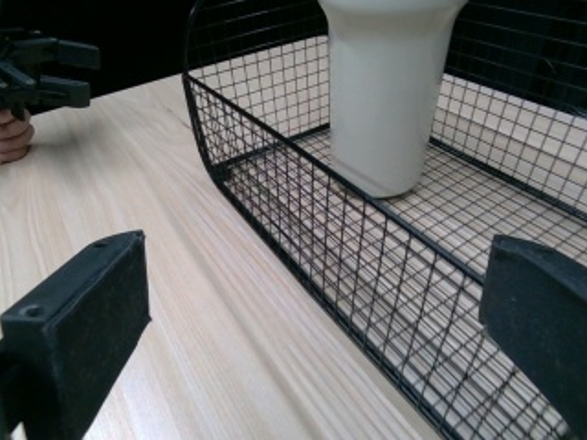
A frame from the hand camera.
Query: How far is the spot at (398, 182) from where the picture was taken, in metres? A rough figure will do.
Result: The spot at (398, 182) sits about 0.32 metres away.
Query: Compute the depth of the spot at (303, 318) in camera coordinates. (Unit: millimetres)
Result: Maybe 256 millimetres.
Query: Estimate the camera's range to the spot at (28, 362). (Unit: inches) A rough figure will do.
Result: I'd say 2 inches.
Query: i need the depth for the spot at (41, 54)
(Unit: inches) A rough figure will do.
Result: The depth is 16 inches.
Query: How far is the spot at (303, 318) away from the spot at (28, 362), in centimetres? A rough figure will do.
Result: That's roughly 21 centimetres.
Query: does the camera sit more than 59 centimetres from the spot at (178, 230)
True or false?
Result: False
